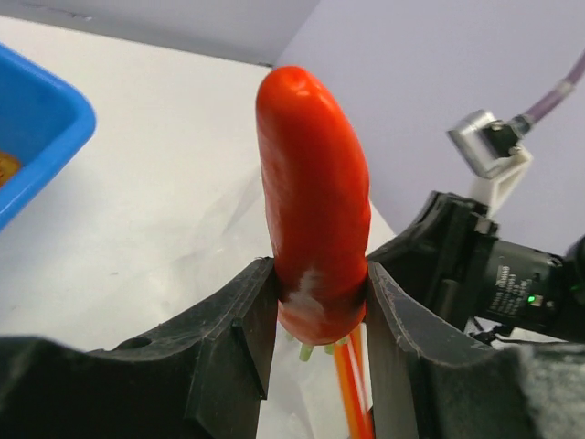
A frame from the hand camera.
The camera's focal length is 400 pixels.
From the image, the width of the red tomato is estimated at 2.8 centimeters.
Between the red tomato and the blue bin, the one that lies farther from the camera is the blue bin.
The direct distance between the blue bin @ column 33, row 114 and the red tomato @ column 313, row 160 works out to 38.1 centimeters.
